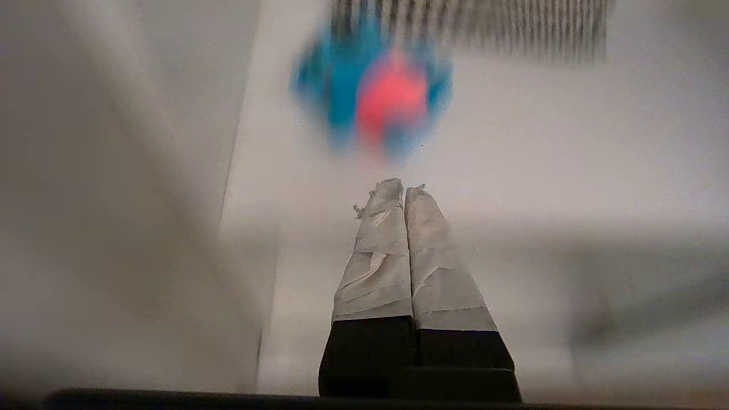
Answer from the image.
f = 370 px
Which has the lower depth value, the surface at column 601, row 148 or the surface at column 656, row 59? surface at column 601, row 148
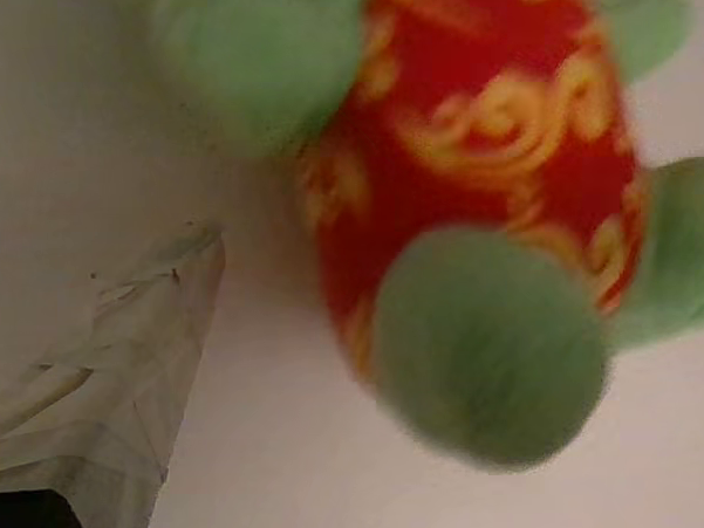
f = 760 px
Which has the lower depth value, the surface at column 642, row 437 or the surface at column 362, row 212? surface at column 362, row 212
